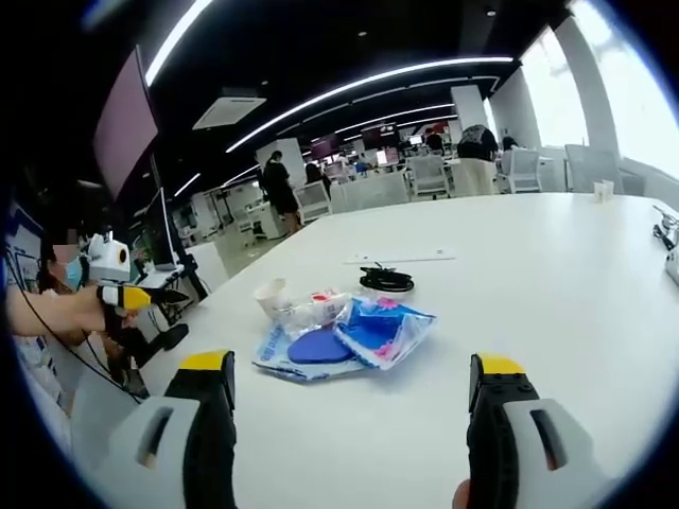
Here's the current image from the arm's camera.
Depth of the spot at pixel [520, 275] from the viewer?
~340 mm
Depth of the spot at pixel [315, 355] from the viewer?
~311 mm
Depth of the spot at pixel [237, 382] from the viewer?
~294 mm
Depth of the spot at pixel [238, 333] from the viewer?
~427 mm
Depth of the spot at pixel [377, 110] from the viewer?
~4815 mm
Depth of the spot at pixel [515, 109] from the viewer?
~2971 mm
